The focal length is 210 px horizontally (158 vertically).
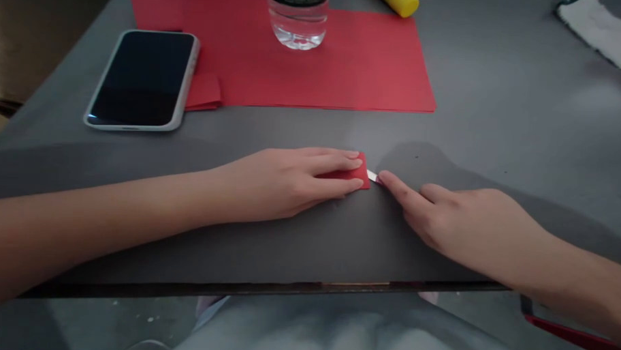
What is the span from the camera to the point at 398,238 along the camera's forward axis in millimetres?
192

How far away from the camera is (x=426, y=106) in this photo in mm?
229

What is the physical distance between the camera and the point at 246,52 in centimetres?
24.3

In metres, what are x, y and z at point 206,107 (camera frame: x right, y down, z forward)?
(-0.104, -0.092, 0.227)

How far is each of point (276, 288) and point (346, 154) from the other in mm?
162

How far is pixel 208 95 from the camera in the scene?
22.7 cm

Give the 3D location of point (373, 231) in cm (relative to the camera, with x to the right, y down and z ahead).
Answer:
(5.8, 6.6, 19.3)

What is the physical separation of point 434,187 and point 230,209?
0.528 feet

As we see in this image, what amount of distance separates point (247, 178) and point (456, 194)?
152 mm

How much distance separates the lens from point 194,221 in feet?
0.531

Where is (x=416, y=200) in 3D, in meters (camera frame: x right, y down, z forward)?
(0.086, 0.027, 0.165)

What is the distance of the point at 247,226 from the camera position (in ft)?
0.652

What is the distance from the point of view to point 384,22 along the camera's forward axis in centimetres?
26.5

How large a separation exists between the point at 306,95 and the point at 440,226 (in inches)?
8.18

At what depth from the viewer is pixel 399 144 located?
218 mm

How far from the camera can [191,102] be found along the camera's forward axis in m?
0.226
